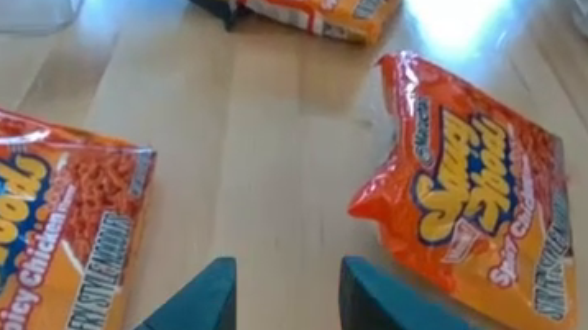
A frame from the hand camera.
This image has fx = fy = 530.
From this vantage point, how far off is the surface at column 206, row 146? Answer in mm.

about 331 mm

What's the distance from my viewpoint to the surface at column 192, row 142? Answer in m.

about 0.334 m

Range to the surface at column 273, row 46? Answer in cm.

about 41.8 cm

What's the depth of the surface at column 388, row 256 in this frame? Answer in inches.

about 11.2 in

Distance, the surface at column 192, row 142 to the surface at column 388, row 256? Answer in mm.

about 139 mm

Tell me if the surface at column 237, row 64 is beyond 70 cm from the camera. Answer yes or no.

no

